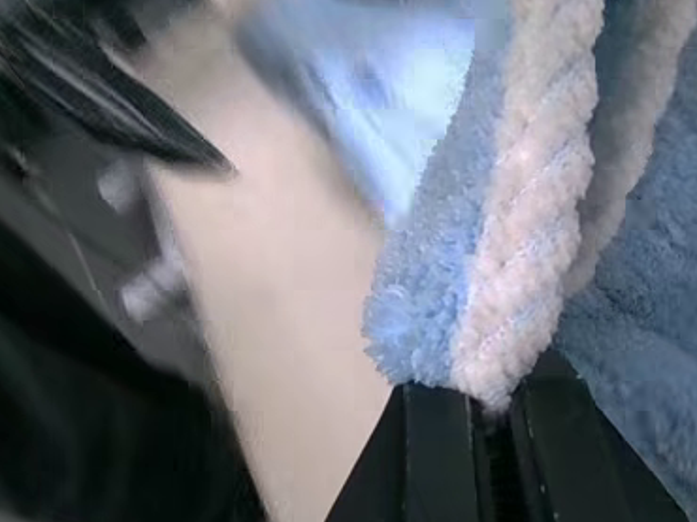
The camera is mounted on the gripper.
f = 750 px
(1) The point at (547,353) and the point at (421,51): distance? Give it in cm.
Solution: About 17.8 cm.
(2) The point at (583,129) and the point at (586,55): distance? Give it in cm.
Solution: About 0.8 cm.
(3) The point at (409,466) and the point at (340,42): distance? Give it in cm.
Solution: About 21.9 cm.
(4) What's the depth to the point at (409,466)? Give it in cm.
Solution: About 6.6 cm.
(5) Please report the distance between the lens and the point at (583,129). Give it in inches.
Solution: About 3.1 in.
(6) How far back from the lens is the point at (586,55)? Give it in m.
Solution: About 0.078 m.
